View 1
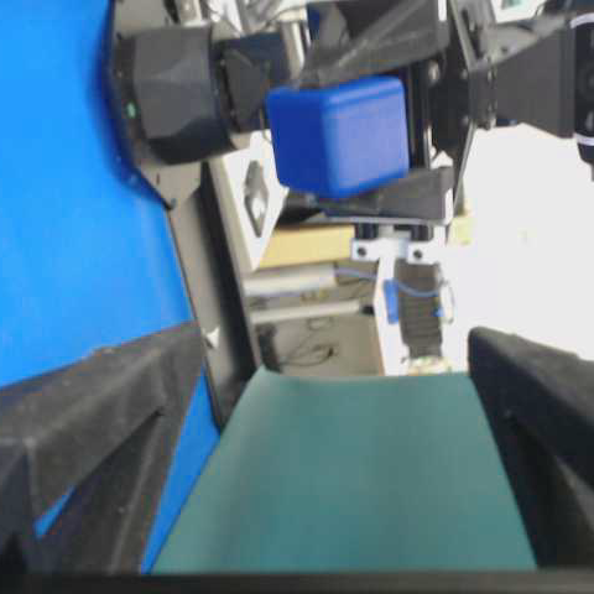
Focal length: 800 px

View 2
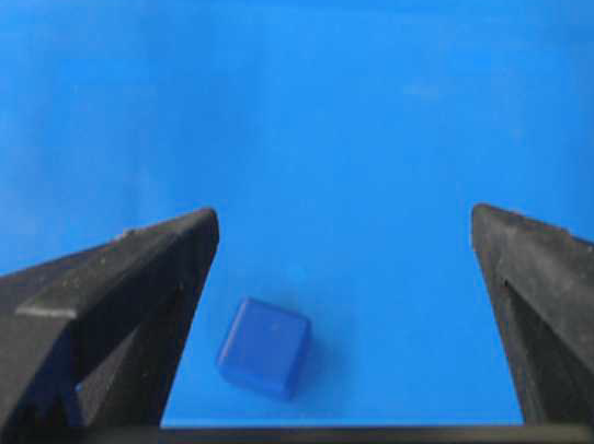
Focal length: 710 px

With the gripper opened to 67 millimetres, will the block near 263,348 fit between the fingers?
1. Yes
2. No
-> 1
